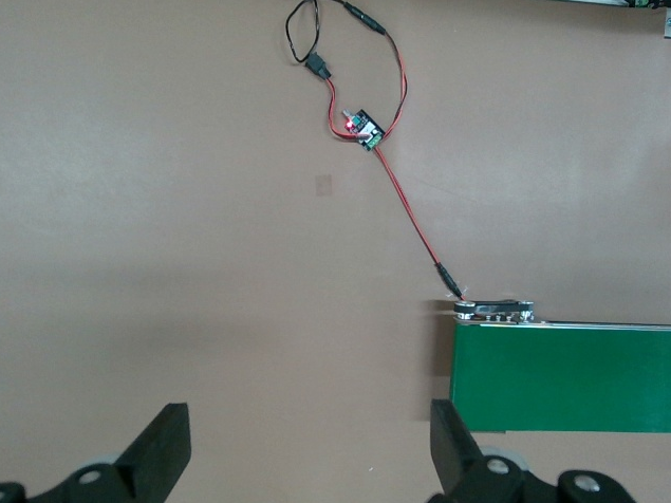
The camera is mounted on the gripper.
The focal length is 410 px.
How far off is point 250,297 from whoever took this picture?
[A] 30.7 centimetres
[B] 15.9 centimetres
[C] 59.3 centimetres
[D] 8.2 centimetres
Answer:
C
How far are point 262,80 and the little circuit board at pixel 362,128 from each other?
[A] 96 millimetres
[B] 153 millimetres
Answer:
B
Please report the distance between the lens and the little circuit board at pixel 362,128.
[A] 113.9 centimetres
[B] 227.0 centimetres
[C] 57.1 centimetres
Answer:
C
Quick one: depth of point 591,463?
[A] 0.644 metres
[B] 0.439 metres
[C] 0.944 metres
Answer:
A
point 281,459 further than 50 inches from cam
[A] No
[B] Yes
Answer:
A
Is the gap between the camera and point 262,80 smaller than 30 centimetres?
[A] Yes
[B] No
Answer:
B
